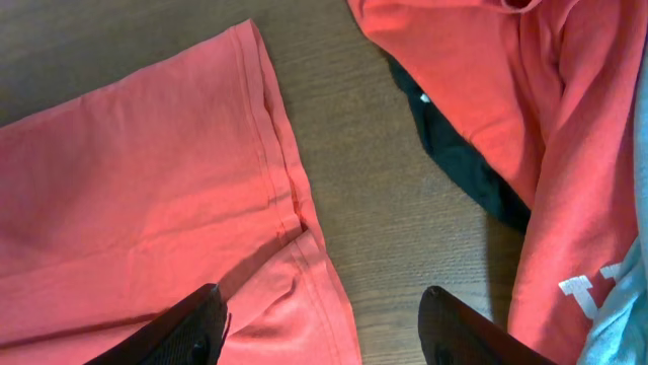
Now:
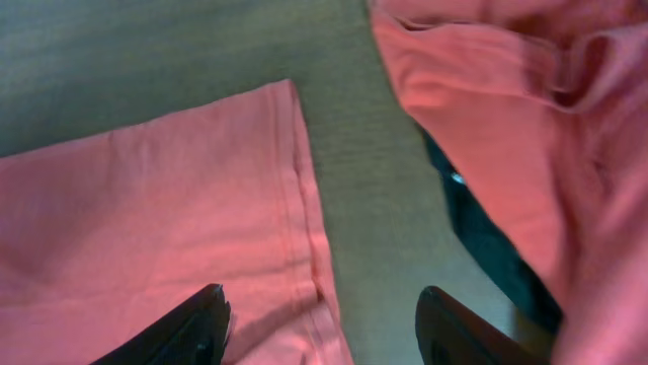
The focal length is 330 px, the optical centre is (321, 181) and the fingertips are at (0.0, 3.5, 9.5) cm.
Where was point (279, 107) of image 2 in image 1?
[244, 50]
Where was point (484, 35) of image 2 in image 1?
out of view
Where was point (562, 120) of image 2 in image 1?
[520, 24]
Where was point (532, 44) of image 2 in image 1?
out of view
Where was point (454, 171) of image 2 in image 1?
[419, 91]
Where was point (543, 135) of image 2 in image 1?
[502, 42]
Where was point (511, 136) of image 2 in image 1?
[471, 47]
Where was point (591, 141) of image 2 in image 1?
[547, 40]
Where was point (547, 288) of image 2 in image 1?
[514, 190]
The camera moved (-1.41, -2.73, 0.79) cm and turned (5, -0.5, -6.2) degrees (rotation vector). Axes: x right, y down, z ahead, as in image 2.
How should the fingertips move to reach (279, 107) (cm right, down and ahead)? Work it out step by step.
In image 1: (244, 50)
Lens distortion: small
With the camera's turn undone = (244, 50) rotated by (-5, 0.5, 6.2) degrees = (262, 75)
Disparity in y = 75 - 107 = -32 px
Pixels from centre = 75 - 181 = -106 px
Depth = (focal length × move down - pixels from centre × move ahead) / disparity = (330 × (-2.73) - (-106) × 0.79) / (-32) = (-900.9 - (-83.74)) / (-32) = -817.16 / (-32) = 25.5 cm
Right of the camera = (x - centre x) × depth / focal length = (279 - 321) × 25.5 / 330 = -3.2 cm
Down from the camera = (y - centre y) × depth / focal length = (107 - 181) × 25.5 / 330 = -5.7 cm
Offset = (right, down, depth) - fingertips = (-3.2, -5.7, 25.5) - (0.0, 3.5, 9.5) = (-3.2, -9.2, 16.0) cm
Is that point where the fingertips would close? no
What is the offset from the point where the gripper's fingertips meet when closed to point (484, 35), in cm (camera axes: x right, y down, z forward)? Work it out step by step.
In image 1: out of view, so can't triangulate
Depth by eye ≈ 20.5 cm
Right of the camera ≈ 10.3 cm
Down from the camera ≈ -9.2 cm
Offset = (right, down, depth) - fingertips = (10.3, -9.2, 20.5) - (0.0, 3.5, 9.5) = (10.3, -12.7, 11.0) cm
Is that point where the fingertips would close? no
